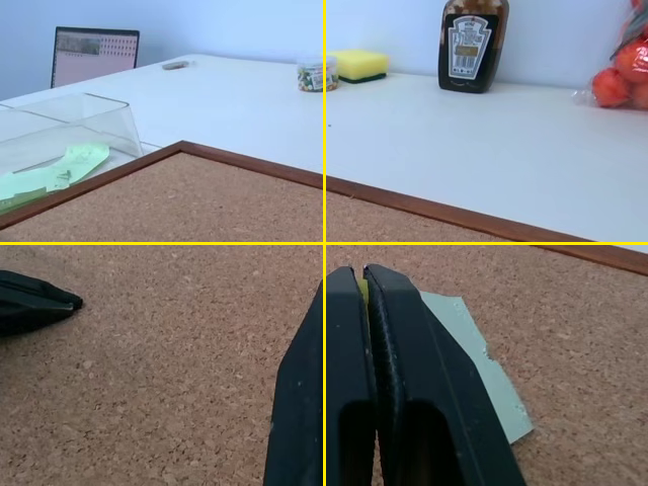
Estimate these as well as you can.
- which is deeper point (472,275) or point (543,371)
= point (472,275)
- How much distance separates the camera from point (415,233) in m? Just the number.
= 0.230
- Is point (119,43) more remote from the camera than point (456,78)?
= Yes
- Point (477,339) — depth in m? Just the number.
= 0.162
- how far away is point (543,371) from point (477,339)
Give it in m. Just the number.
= 0.025
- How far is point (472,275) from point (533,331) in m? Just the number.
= 0.041
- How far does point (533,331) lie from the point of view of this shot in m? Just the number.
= 0.165
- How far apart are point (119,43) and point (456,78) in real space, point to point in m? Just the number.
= 0.735
